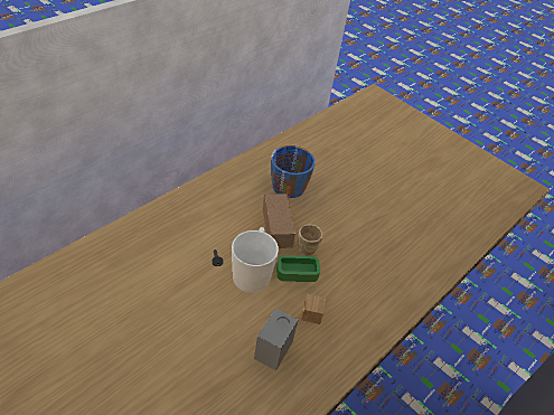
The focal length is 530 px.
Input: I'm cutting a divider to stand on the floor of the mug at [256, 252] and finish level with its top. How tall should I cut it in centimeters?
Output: 9.2
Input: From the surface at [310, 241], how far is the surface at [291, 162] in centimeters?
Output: 25.6
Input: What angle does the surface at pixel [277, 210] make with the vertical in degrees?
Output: 90
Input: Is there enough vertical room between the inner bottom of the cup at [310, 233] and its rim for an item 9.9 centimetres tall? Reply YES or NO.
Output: NO
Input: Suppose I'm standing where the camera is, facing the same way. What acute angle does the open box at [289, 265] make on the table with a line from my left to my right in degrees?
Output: 2
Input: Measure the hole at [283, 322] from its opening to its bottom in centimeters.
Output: 0.6
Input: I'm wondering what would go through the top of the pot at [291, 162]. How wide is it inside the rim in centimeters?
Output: 9.2
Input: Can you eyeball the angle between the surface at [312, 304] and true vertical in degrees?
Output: 89
